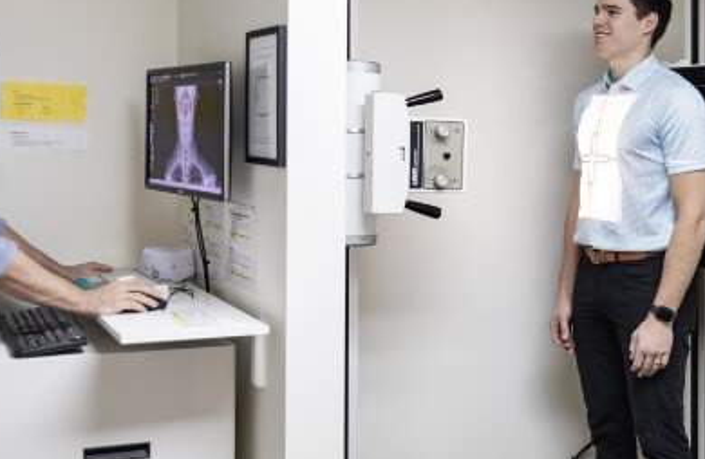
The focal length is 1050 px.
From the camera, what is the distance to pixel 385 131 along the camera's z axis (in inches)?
95.1

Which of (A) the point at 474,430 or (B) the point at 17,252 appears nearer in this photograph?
(B) the point at 17,252

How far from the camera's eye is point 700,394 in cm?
318

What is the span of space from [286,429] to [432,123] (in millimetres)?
828

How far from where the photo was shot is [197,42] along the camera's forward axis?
2.95 meters

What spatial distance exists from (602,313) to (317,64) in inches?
48.7

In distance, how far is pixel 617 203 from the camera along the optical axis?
2.93 metres

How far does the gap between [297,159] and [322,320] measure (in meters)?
0.36

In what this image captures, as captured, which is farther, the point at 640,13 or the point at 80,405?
the point at 640,13

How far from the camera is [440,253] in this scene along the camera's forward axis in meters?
3.37

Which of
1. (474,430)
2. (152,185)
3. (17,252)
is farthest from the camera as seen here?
(474,430)

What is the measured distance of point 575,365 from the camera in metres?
3.58

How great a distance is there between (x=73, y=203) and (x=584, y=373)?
5.19 feet

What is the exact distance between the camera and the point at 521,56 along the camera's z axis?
11.4ft

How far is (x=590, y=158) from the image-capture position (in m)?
3.03

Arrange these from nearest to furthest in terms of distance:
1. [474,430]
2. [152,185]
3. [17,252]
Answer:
[17,252], [152,185], [474,430]

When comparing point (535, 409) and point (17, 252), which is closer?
point (17, 252)

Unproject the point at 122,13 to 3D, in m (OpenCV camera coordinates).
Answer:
(-0.66, -0.62, 3.08)

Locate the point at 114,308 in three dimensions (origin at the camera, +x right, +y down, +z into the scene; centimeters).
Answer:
(-52, 17, 232)

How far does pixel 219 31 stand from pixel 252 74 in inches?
13.6

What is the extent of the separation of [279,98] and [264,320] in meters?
0.52

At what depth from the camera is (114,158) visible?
3.08 meters

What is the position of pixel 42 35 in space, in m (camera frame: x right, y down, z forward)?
(-0.86, -0.54, 2.99)
